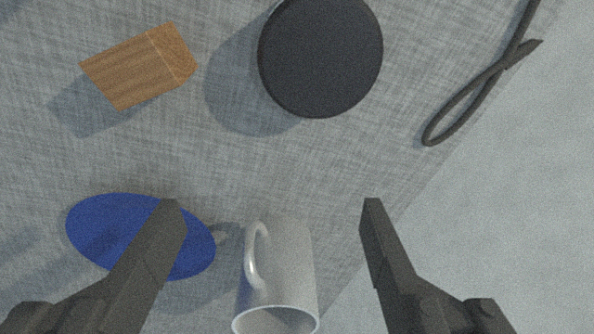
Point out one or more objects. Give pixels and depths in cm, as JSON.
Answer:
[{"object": "can", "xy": [319, 56], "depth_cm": 17.0}, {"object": "mug", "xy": [278, 279], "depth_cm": 24.2}, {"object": "plate", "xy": [119, 224], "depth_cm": 29.9}, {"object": "block", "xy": [141, 67], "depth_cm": 16.0}]

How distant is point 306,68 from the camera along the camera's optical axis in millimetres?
174

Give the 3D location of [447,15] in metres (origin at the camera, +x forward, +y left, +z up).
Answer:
(0.190, -0.110, 0.111)

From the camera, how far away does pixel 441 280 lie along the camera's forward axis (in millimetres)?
653

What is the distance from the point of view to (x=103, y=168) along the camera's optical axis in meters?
0.257

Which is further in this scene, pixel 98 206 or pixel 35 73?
pixel 98 206

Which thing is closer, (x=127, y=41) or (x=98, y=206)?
(x=127, y=41)

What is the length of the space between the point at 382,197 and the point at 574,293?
1.289 ft

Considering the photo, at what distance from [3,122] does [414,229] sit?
858mm

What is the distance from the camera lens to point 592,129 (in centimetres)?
43.4

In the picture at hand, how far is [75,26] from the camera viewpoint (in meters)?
0.184

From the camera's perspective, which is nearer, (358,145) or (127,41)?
(127,41)

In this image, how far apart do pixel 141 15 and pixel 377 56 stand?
16.5 centimetres

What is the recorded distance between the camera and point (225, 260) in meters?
0.355

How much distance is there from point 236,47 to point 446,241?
69.2 centimetres

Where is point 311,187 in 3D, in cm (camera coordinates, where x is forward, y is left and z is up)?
(28.4, -1.6, -2.3)

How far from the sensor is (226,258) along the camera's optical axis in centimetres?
35.3

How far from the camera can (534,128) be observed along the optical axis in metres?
0.522
